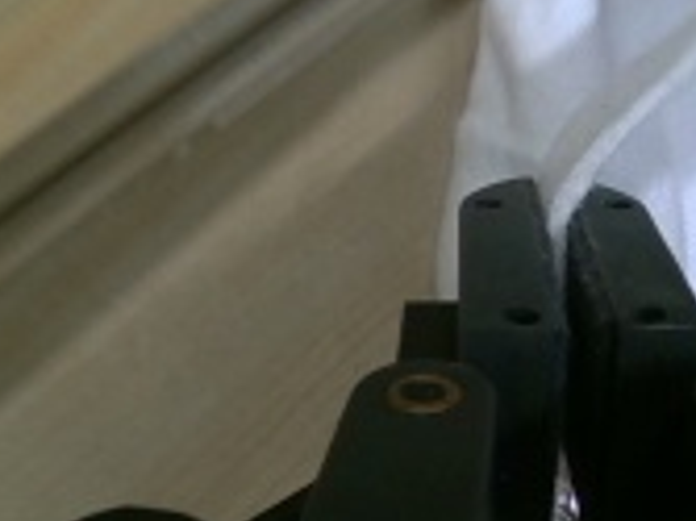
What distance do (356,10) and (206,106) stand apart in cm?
2.8

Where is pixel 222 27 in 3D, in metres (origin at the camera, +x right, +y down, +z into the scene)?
(-0.019, -0.036, 0.143)

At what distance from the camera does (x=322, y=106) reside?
0.144 meters

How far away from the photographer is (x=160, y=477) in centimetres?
13.6

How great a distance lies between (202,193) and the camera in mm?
141

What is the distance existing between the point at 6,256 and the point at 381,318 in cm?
5.5

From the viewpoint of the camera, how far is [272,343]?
0.139 meters

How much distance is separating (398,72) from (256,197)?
0.030 metres

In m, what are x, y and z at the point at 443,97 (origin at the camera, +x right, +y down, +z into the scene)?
(0.016, -0.026, 0.146)

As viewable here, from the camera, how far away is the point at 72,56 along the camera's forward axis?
142 mm

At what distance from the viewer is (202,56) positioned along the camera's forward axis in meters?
0.143

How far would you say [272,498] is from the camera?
13.7cm

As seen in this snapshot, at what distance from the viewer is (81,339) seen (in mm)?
137

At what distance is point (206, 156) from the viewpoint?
14.2cm

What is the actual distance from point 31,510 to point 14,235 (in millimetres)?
39

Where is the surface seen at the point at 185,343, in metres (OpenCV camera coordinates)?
(-0.023, 0.012, 0.138)
